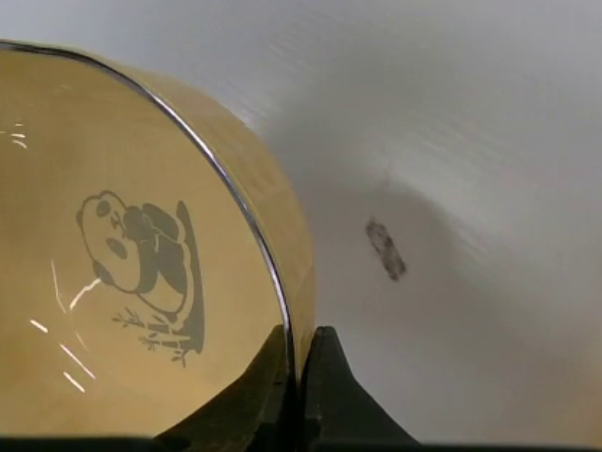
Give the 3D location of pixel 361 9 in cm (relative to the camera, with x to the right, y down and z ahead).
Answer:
(3.0, -10.7, 28.7)

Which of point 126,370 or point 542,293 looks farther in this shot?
point 542,293

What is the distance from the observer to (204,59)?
314 mm

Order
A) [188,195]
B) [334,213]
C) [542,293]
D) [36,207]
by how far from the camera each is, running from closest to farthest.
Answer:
[188,195], [36,207], [542,293], [334,213]

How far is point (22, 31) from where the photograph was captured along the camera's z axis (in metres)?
0.36

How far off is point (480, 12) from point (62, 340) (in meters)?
0.23

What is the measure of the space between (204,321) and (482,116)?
0.551ft

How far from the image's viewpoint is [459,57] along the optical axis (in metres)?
0.27

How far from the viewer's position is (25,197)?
183 mm

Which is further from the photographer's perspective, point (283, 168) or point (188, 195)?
point (283, 168)

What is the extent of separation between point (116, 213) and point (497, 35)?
192 millimetres

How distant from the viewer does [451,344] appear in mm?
263

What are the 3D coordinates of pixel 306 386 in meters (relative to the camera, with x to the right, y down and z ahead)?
(0.001, 0.029, 0.099)

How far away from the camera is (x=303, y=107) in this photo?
294 millimetres

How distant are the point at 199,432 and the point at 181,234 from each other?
9.5 cm

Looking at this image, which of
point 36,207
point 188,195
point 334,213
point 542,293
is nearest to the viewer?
point 188,195

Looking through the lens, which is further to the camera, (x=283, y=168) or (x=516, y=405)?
(x=283, y=168)

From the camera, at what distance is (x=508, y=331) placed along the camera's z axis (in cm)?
25.5

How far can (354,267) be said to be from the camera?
28.1 cm

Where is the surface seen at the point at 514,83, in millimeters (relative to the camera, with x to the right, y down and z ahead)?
(98, -66, 261)

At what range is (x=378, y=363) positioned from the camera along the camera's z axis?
0.899ft

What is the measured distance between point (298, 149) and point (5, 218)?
0.484 feet

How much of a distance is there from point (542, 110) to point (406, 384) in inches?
5.62
